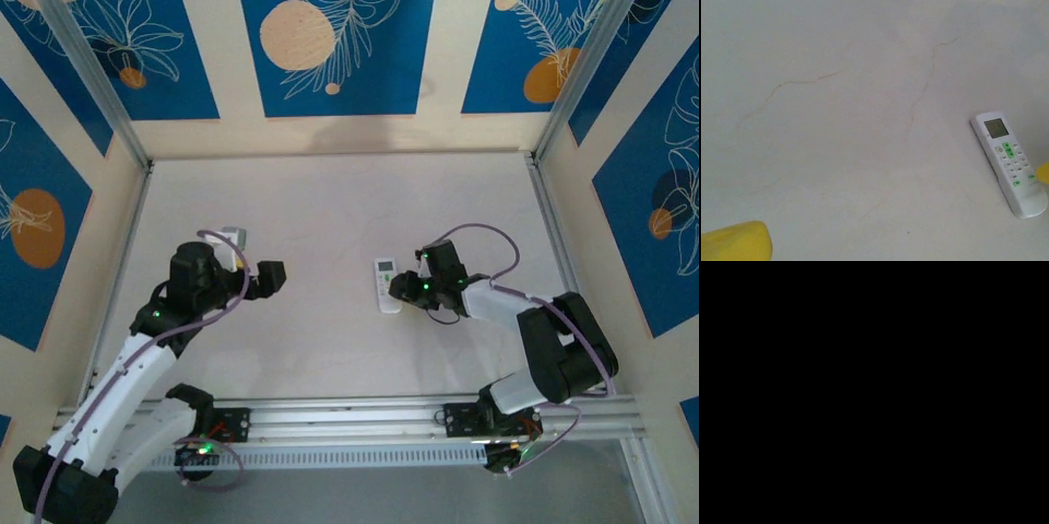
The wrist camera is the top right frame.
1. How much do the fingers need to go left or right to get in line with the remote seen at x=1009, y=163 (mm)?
right 123 mm
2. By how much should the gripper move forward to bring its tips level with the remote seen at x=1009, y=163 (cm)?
25.8 cm
